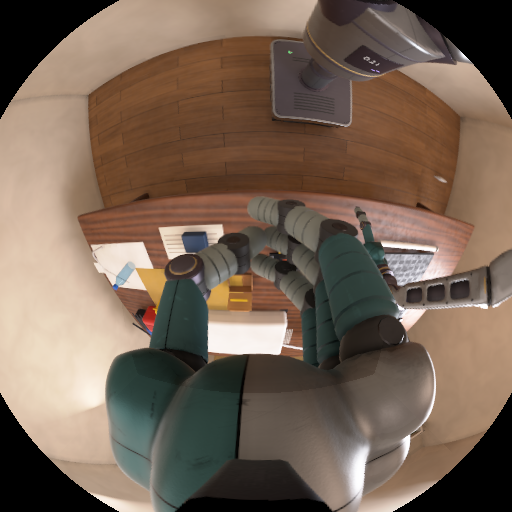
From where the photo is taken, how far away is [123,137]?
3.382 feet

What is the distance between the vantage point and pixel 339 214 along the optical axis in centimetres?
72.6

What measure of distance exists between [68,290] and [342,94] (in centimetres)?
272.0

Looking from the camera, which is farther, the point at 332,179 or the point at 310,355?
the point at 332,179

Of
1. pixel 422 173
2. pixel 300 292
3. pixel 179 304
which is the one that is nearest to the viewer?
pixel 179 304

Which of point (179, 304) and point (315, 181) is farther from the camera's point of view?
point (315, 181)

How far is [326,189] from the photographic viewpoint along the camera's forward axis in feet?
4.458

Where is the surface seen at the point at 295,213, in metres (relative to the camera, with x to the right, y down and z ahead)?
(0.032, -0.034, 0.135)

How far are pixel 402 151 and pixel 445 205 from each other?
1.157 m

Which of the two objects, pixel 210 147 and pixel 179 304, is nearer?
pixel 179 304

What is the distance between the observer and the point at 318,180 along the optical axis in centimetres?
131.8

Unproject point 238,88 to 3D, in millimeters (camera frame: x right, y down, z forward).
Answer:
(-132, -1265, 885)

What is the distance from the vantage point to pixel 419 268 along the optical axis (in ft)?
2.852

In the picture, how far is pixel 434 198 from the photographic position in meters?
1.228

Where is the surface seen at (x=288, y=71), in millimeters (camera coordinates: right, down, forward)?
(199, -1132, 627)

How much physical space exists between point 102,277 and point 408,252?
2.832m

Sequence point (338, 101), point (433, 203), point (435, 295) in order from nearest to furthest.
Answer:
point (435, 295) → point (338, 101) → point (433, 203)

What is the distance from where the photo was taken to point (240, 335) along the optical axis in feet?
3.648

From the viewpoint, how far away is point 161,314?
93 mm

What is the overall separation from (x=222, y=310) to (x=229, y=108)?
1499mm

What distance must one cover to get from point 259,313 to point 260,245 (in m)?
1.002

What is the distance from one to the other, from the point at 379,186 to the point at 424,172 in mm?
704

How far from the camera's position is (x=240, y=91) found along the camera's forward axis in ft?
2.957
